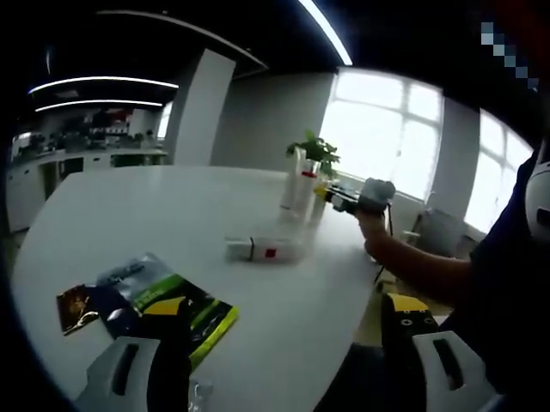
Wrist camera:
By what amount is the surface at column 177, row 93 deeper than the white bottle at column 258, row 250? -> The surface at column 177, row 93 is farther by 6.6 feet.
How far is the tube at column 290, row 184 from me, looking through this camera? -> The tube at column 290, row 184 sits about 1.5 feet away.
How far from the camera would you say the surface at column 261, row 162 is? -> Estimated at 10.0 feet.
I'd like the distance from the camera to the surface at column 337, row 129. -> The camera is 7.7 feet from the surface at column 337, row 129.
